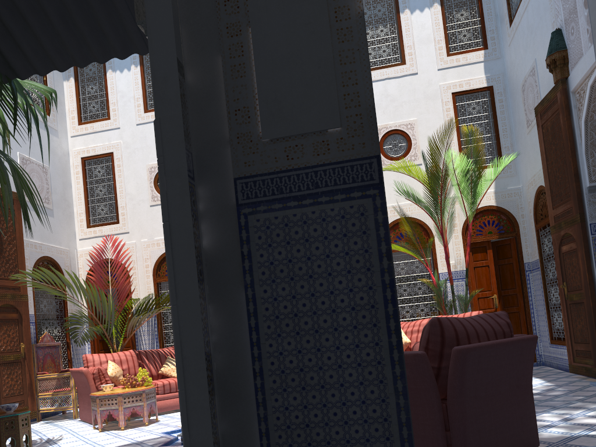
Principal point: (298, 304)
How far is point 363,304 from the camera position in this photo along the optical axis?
158cm

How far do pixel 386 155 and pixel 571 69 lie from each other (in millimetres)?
2355

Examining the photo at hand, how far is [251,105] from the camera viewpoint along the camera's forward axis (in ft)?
5.45

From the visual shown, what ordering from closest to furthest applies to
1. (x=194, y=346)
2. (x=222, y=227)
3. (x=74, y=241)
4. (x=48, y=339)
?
(x=194, y=346)
(x=222, y=227)
(x=48, y=339)
(x=74, y=241)

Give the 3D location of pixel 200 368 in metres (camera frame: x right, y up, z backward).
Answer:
(-0.26, -0.17, -1.36)

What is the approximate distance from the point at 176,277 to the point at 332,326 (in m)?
0.51

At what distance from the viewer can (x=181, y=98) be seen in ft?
5.43

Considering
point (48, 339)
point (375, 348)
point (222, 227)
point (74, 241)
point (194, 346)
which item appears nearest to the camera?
point (194, 346)

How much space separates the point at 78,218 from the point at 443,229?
15.6 ft

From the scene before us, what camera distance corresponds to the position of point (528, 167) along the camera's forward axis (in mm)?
5583

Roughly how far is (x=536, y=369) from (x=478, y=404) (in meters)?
3.92

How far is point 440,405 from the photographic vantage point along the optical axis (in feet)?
6.94

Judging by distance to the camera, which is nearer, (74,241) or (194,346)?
(194,346)

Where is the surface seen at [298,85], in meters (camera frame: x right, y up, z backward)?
(0.00, 0.70, -1.63)

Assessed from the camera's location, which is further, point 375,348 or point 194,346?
point 375,348

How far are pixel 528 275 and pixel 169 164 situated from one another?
212 inches

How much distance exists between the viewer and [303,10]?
164 centimetres

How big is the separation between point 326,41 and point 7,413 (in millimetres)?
3289

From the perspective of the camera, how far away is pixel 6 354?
5244 mm

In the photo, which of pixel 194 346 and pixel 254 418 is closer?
pixel 194 346

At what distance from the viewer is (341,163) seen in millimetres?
1605

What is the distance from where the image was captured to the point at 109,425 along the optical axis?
15.4 feet

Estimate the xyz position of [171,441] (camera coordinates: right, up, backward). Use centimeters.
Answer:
(-90, -98, -365)
